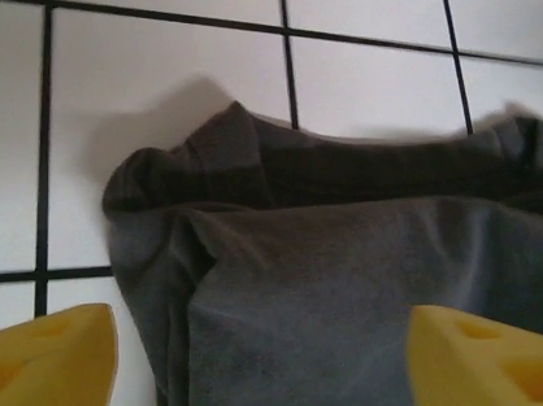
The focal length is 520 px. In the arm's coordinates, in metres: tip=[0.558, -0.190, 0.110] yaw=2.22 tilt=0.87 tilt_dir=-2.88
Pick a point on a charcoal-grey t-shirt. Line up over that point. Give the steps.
Charcoal-grey t-shirt: at (360, 271)
Spot straight below the gripper: (156, 324)
Error right in the image ≈ 0.055 m
Error up in the image ≈ 0.016 m
Image right, in the arm's axes = (cos(yaw), sin(yaw)) = (cos(2.22), sin(2.22)) = (-0.605, 0.797)
Image up, in the arm's axes = (-sin(yaw), cos(yaw)) = (-0.797, -0.605)
Move = error right × image right + error up × image up = 0.055 × (-0.605, 0.797) + 0.016 × (-0.797, -0.605) = (-0.046, 0.034) m
New position = tip + move = (0.558, -0.190) + (-0.046, 0.034) = (0.512, -0.156) m
Length of the move = √((-0.046)² + 0.034²) = 0.057 m
Lined up before the move (within 0.02 m)? 0.057 ≥ 0.02, so no
